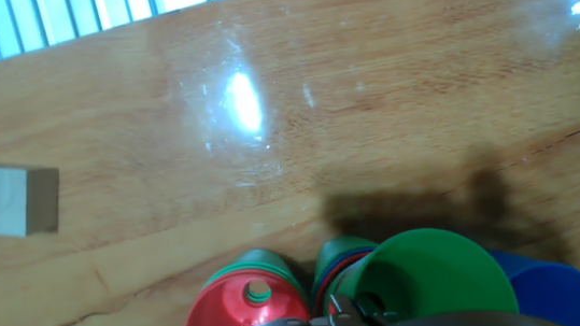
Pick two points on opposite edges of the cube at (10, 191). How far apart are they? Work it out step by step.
True size: about 5.0 cm
Opposite edges: (10, 165), (10, 235)
Size in the image = 235 - 165 = 70 px
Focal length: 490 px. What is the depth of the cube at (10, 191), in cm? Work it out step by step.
Distance = focal length * true size / size in the image = 490 * 5.0 / 70 = 35.0 cm
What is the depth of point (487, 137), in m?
0.393
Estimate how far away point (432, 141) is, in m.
0.394
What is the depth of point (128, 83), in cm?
39.3
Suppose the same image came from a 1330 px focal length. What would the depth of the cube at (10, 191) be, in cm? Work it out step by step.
Distance = focal length * true size / size in the image = 1330 * 5.0 / 70 = 95.0 cm
